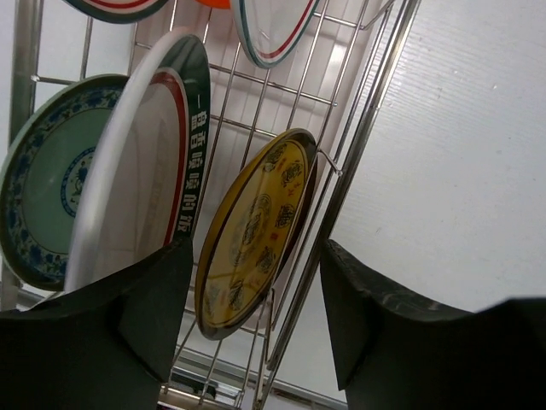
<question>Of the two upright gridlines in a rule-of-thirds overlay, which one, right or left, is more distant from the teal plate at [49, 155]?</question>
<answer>Right.</answer>
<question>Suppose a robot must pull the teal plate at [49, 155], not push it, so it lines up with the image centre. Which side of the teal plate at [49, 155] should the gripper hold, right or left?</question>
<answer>Right.</answer>
